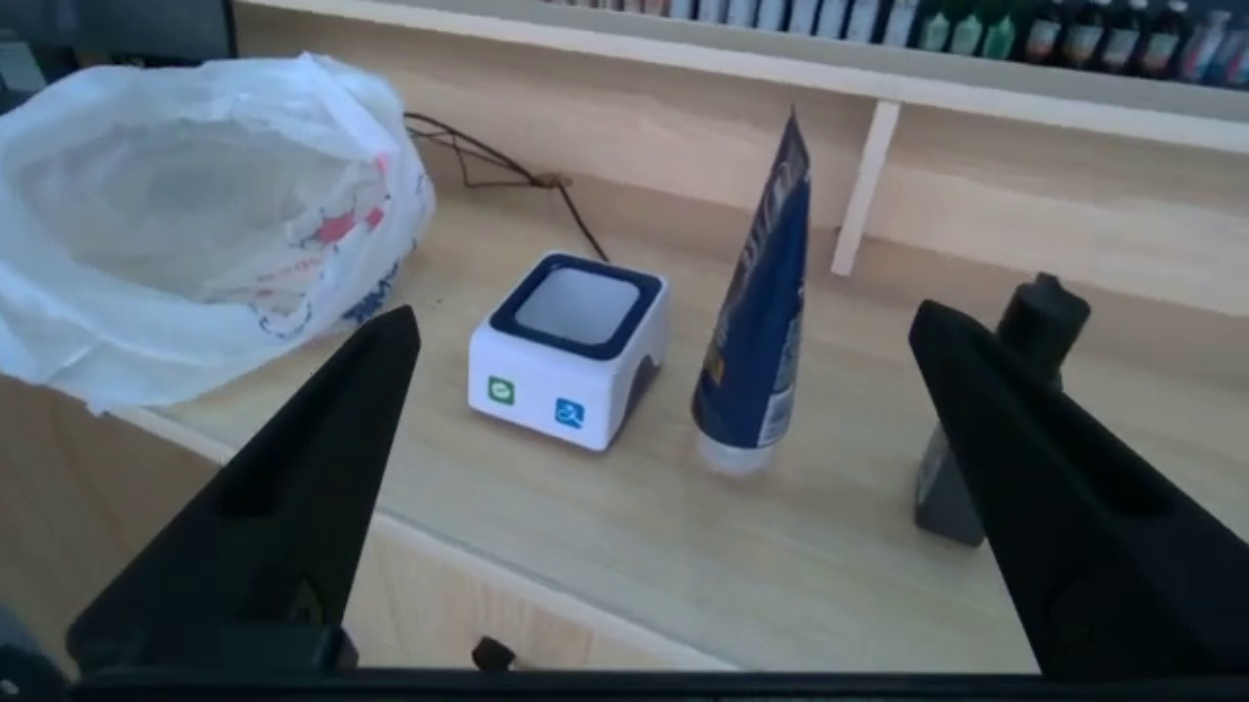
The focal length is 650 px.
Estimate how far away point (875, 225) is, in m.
0.621
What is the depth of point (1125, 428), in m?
0.440
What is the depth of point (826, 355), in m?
0.487
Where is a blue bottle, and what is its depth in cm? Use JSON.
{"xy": [744, 390], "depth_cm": 32.8}
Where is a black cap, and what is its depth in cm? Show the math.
Position in the image: (1047, 312)
Endpoints: (1009, 302), (1074, 340)
Size in pixels = sqrt((1074 - 1009)^2 + (340 - 302)^2) = 75 px
True size ≈ 3.2 cm
Distance = focal length * true size / size in pixels = 650 * 3.2 / 75 = 27.7 cm
